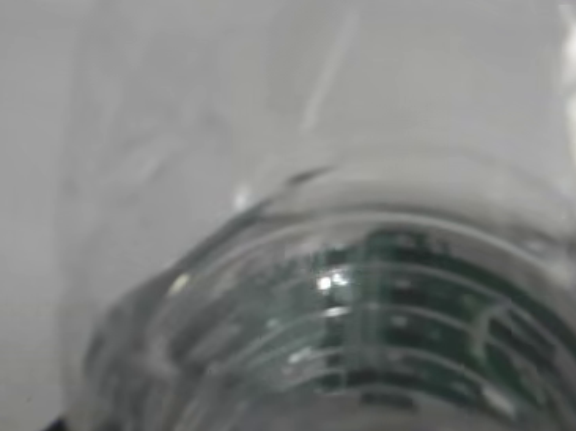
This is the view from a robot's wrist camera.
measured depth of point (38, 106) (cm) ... 29.6
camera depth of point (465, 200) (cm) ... 25.6
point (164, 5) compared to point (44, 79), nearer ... point (44, 79)
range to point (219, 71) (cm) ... 32.2
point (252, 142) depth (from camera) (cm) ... 28.0
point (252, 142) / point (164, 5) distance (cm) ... 12.9
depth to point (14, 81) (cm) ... 31.1
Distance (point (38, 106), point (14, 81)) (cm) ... 2.4
